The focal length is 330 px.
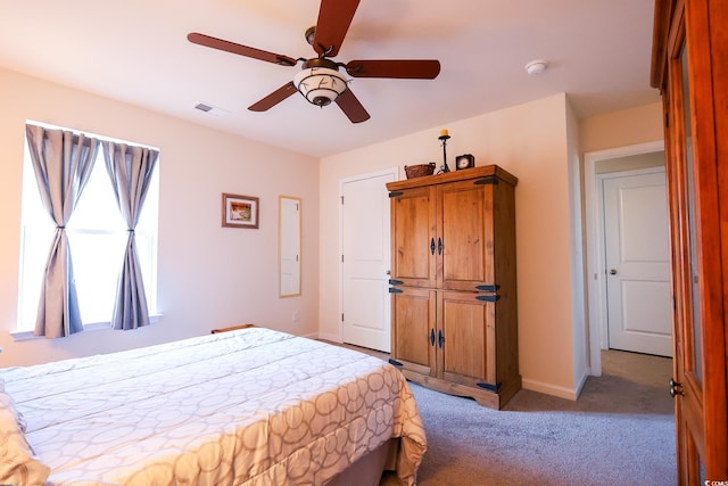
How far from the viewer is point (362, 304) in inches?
163

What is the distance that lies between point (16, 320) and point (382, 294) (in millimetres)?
3170

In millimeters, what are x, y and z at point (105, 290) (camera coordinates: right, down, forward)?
(-2238, 413, 2852)

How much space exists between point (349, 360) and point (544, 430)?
148 cm

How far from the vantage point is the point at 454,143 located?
3377 millimetres

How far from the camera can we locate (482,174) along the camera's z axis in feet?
8.48

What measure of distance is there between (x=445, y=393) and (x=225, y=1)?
3078 mm

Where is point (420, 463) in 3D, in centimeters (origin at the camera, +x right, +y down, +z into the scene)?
(30, 117, 175)

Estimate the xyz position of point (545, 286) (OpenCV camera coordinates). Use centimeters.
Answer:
(156, 37, 283)

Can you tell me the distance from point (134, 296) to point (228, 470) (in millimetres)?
2404

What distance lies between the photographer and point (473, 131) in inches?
128

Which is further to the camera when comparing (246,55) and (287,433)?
(246,55)

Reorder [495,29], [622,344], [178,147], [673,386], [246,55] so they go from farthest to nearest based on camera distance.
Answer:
1. [622,344]
2. [178,147]
3. [495,29]
4. [246,55]
5. [673,386]

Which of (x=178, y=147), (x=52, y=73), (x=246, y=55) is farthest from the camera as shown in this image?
(x=178, y=147)

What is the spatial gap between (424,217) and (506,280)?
86cm

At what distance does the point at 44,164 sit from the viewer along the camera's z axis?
8.17 feet

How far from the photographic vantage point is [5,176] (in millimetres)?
2387

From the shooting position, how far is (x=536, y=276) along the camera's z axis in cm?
288

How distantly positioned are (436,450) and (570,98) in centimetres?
295

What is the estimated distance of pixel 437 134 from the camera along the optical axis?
138 inches

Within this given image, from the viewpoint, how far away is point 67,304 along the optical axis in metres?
2.52

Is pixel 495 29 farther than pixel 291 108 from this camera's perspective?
No

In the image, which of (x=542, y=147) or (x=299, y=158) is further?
(x=299, y=158)
